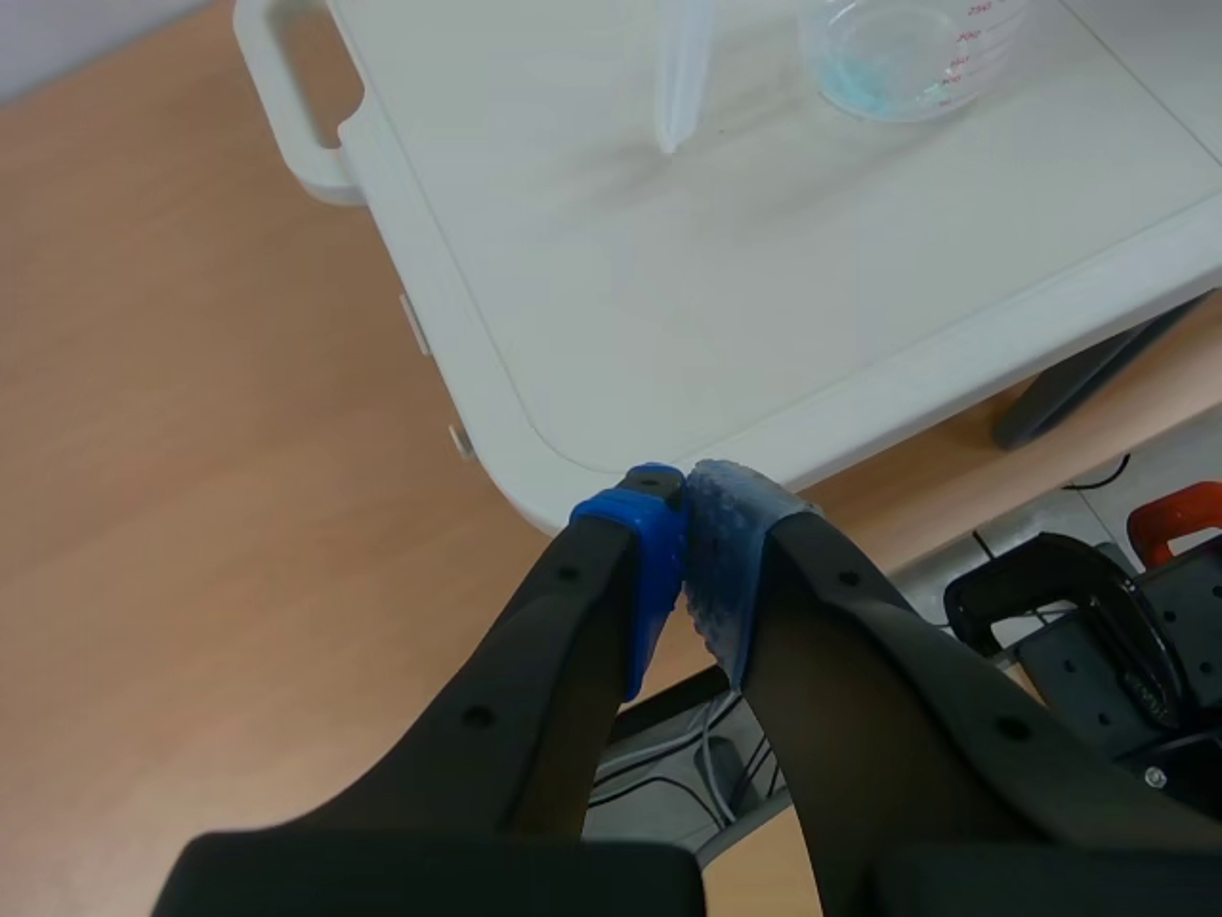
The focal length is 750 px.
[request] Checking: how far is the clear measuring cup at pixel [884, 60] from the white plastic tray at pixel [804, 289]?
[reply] 9.0 centimetres
